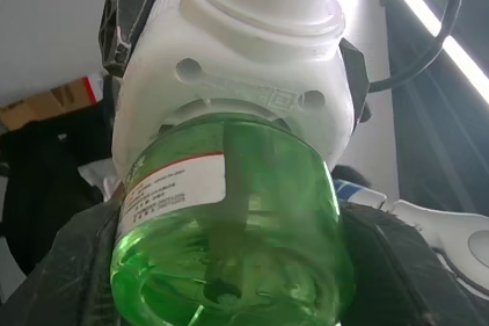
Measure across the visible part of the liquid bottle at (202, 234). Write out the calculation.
True size ≈ 3.8 cm
Edges: (117, 234), (342, 234)
Size in the image = 342 − 117 = 225 px
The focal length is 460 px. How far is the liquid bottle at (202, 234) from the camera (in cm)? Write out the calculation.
Distance = focal length × true size ÷ size in the image = 460 × 3.8 ÷ 225 = 7.8 cm
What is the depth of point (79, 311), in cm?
6.3
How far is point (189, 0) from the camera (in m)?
0.09
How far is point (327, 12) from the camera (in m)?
0.09
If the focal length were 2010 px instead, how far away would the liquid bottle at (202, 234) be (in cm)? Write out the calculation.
Distance = focal length × true size ÷ size in the image = 2010 × 3.8 ÷ 225 = 33.9 cm
